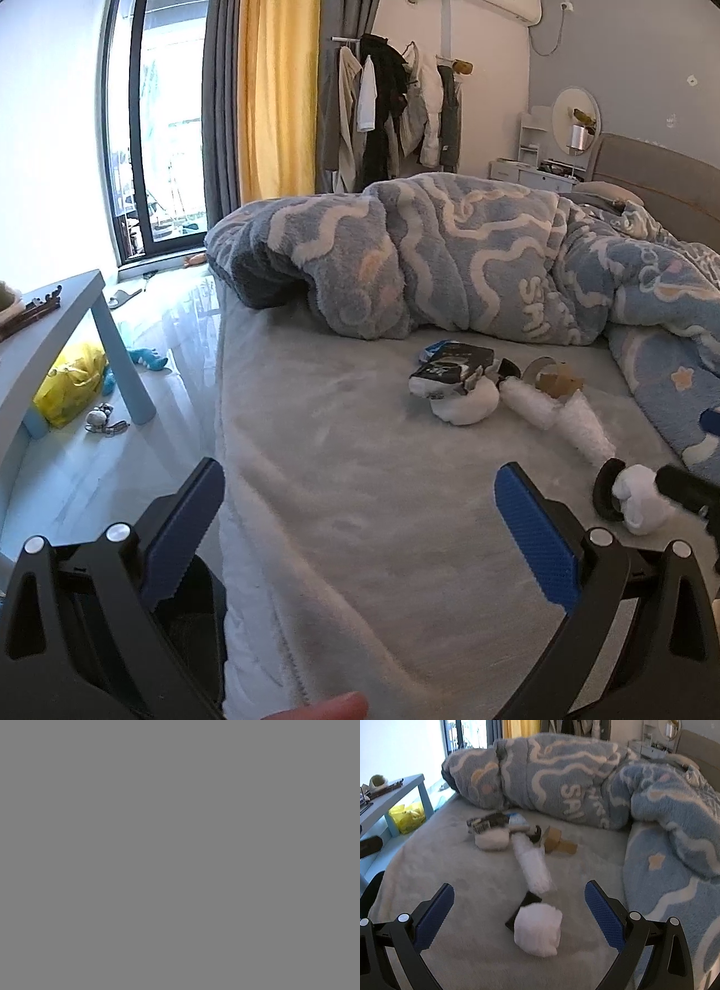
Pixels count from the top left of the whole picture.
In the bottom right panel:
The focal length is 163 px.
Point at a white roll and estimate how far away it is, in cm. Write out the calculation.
Pixel: (533, 866)
Endpoints: (520, 867), (544, 857)
Size in pixels = √((544 - 520)² + (867 - 857)²) = 26 px
Actual size ≈ 3.5 cm
Depth = focal length × actual size / size in pixels = 163 × 3.5 / 26 = 21.9 cm
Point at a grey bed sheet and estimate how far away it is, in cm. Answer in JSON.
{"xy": [456, 869], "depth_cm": 24.1}
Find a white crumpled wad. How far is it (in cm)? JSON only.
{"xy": [537, 929], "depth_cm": 13.6}
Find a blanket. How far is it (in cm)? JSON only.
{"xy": [585, 784], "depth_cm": 34.8}
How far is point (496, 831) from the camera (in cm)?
27.9
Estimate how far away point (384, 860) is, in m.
0.854
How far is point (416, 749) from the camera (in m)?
1.323
